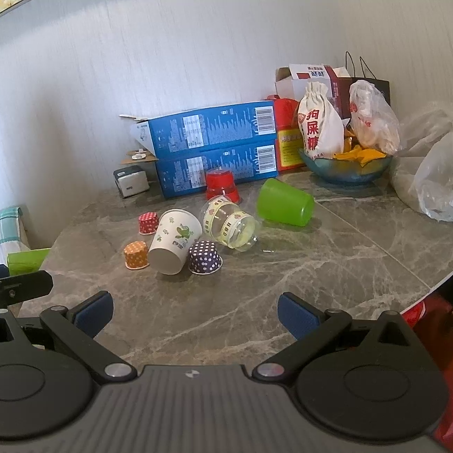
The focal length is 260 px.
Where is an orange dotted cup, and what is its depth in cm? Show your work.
Pixel: (136, 255)
Edges: (134, 241), (138, 269)
Span in pixels = √((138 - 134)² + (269 - 241)²) = 28 px
Physical span ≈ 4.6 cm
Distance = focal length · physical span / span in pixels = 260 · 4.6 / 28 = 42.7 cm
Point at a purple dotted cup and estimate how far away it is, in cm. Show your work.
Pixel: (205, 258)
Edges: (205, 240), (205, 274)
Span in pixels = 274 - 240 = 34 px
Physical span ≈ 4.9 cm
Distance = focal length · physical span / span in pixels = 260 · 4.9 / 34 = 37.5 cm
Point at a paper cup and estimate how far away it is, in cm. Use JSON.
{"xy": [175, 241], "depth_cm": 35.9}
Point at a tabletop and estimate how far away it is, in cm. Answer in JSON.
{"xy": [269, 299], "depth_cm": 29.4}
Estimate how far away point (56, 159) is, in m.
0.794
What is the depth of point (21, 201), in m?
0.827
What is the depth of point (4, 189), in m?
0.793
